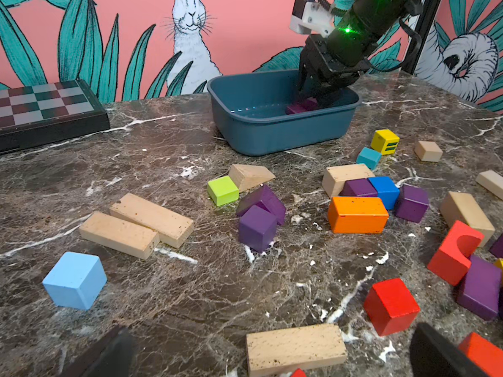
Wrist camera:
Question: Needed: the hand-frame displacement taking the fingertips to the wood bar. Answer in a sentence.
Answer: 19 mm right, 115 mm down and 73 mm forward to get there.

